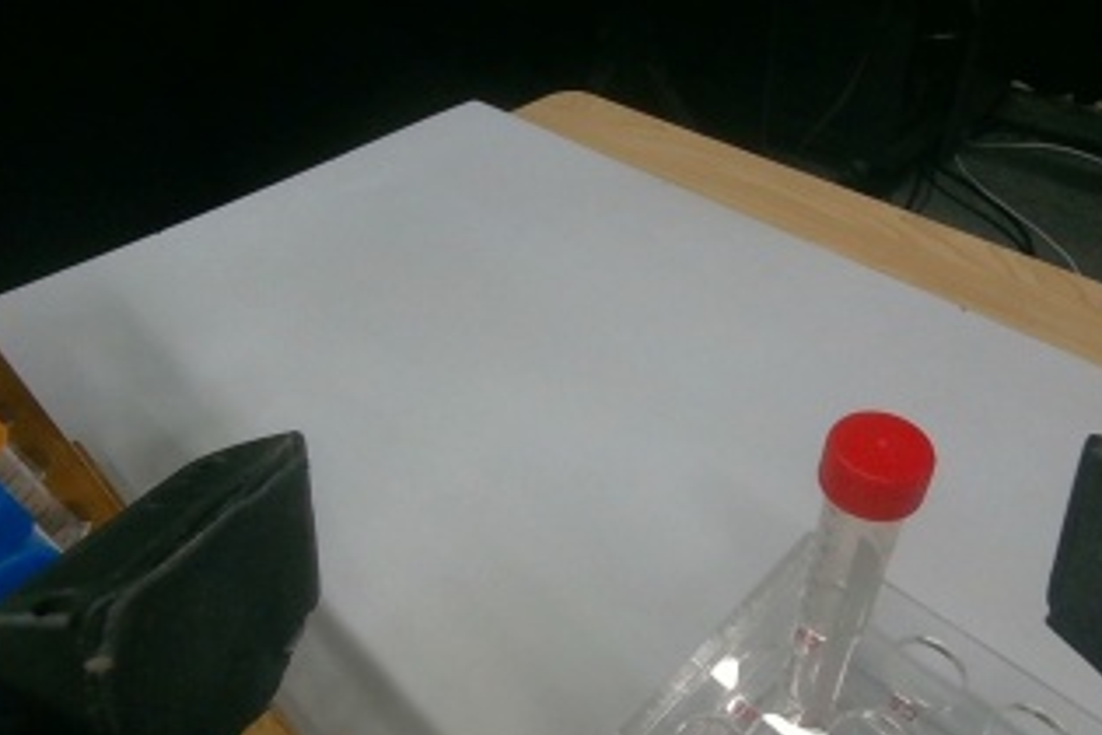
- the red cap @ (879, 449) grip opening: 2.0 centimetres
